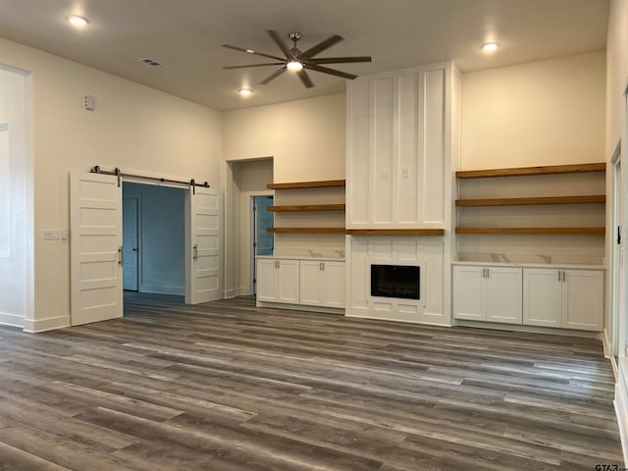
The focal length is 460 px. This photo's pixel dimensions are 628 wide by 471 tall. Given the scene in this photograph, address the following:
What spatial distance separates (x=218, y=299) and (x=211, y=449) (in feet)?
20.3

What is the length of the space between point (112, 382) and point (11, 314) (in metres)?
3.32

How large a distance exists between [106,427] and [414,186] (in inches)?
192

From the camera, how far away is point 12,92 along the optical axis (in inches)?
239

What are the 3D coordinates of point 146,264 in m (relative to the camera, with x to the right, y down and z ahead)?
(-3.73, 0.64, 10.24)

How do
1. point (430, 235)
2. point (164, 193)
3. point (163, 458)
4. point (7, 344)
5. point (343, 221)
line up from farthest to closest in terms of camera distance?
1. point (164, 193)
2. point (343, 221)
3. point (430, 235)
4. point (7, 344)
5. point (163, 458)

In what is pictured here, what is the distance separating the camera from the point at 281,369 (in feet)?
13.9

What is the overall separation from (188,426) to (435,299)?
4.18 m

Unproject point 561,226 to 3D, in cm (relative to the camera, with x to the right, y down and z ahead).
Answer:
(328, -12, 609)

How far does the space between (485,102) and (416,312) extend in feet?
10.3

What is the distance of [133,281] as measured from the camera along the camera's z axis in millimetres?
10391

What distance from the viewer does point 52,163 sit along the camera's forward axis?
6.07m

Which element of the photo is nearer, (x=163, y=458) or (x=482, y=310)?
(x=163, y=458)

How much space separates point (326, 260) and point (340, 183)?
1.30 metres

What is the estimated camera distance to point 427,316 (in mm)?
6383

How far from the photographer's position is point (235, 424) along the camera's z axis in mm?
3021

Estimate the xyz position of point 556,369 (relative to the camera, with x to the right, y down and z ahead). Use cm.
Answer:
(223, 123, 423)

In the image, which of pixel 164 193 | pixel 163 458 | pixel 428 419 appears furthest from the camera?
pixel 164 193

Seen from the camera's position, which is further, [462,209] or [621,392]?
[462,209]

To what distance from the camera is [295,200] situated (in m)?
8.23

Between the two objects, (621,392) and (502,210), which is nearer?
(621,392)

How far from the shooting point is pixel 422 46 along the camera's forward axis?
5.79 metres

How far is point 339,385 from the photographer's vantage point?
381 centimetres
